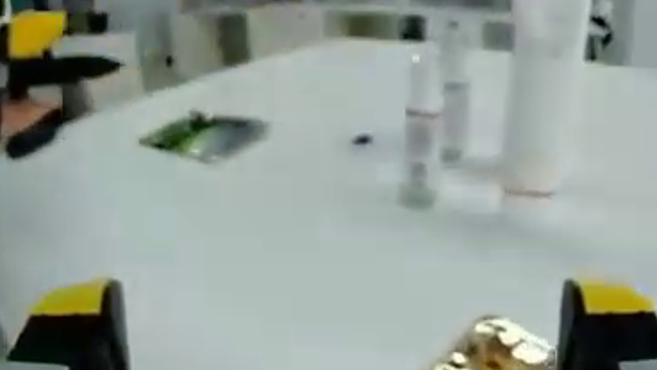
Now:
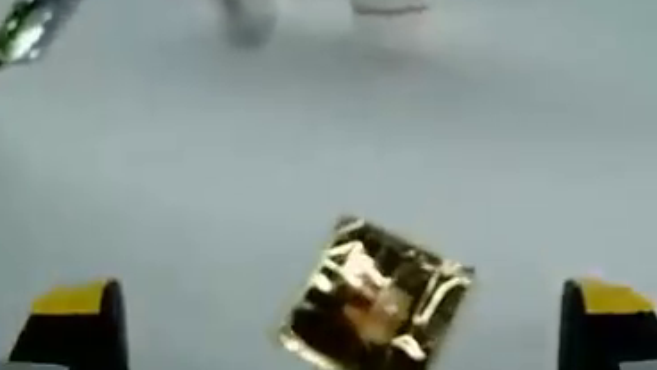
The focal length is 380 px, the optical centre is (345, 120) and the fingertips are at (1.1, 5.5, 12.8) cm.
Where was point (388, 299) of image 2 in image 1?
[510, 368]
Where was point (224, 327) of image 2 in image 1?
out of view
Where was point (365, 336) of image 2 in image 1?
out of view
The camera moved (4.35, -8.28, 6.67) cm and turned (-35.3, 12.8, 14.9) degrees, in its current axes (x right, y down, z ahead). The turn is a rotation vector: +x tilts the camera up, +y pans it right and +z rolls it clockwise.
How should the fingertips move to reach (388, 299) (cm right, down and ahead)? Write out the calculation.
Same point in image 1: (510, 368)
Lens distortion: too large to triangulate
Estimated depth: about 14.6 cm
Right of the camera: about 1.8 cm
Down from the camera: about 7.5 cm
From the fingertips = (right, down, depth) - fingertips = (1.8, 7.5, 14.6) - (1.1, 5.5, 12.8) = (0.7, 2.0, 1.8) cm
Is that point where the fingertips would close? no
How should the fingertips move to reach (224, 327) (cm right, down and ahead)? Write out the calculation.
Same point in image 1: out of view, so can't triangulate
Estimated depth: about 14.5 cm
Right of the camera: about -5.4 cm
Down from the camera: about 9.2 cm
From the fingertips = (right, down, depth) - fingertips = (-5.4, 9.2, 14.5) - (1.1, 5.5, 12.8) = (-6.5, 3.7, 1.7) cm
Is that point where the fingertips would close? no
